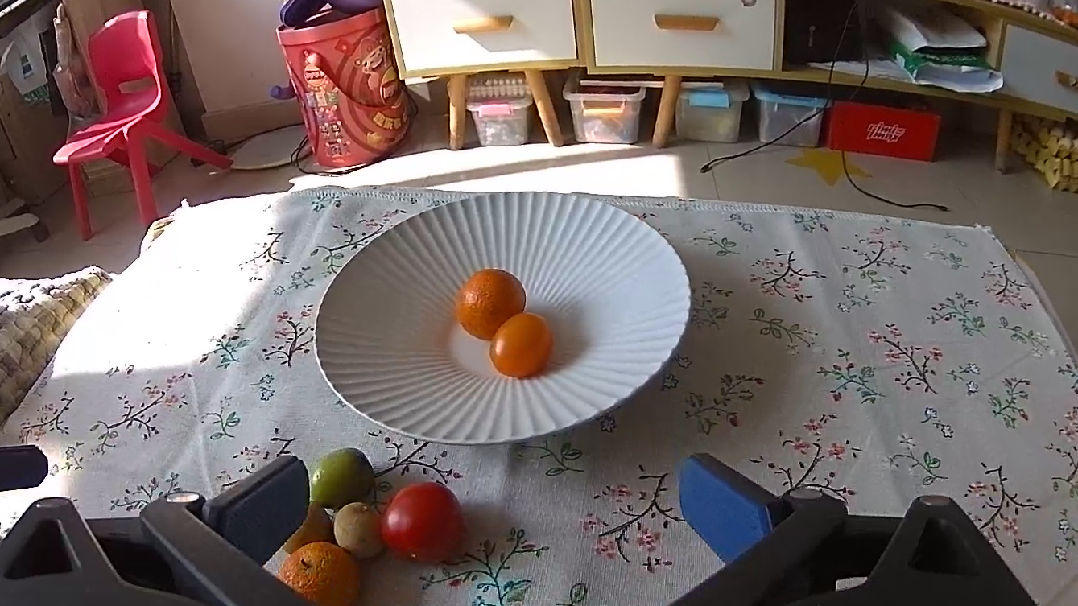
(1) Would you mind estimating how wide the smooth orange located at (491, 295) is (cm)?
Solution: 4.1 centimeters.
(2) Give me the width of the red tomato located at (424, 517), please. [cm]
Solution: 3.6 centimeters.
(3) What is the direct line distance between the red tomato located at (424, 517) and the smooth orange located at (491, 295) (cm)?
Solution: 13.3 centimeters.
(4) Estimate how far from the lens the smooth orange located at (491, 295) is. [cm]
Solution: 33.2 centimeters.
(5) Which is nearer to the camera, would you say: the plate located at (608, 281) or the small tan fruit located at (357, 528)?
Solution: The small tan fruit.
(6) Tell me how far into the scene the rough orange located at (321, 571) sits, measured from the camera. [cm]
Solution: 23.2 centimeters.
